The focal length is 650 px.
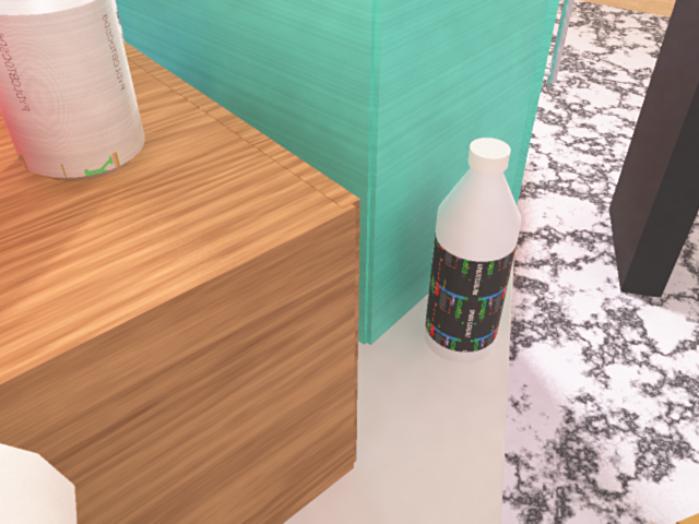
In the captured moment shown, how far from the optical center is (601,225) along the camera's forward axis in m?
1.865

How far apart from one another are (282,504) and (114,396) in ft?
0.660

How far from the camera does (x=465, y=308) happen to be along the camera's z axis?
0.537 metres

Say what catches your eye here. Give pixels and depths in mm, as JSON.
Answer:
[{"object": "bottle", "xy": [472, 258], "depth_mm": 502}]

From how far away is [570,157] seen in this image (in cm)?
215.2

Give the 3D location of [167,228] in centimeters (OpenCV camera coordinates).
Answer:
(-9.0, -1.6, 32.6)

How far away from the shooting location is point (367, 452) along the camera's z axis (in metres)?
0.513

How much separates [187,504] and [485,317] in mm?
284

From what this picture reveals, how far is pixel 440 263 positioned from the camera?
0.527 metres

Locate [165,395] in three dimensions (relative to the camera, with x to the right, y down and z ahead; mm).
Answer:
(-88, 64, 317)

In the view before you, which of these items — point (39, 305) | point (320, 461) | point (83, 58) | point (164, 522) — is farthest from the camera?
point (320, 461)

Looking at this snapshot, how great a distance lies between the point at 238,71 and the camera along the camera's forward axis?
52.0 cm

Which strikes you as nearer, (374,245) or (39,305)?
(39,305)

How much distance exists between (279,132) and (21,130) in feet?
0.727

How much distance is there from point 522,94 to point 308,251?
0.377 m

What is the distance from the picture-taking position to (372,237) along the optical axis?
1.698 ft

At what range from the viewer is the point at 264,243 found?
31.7cm

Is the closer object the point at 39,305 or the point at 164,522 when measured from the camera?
the point at 39,305
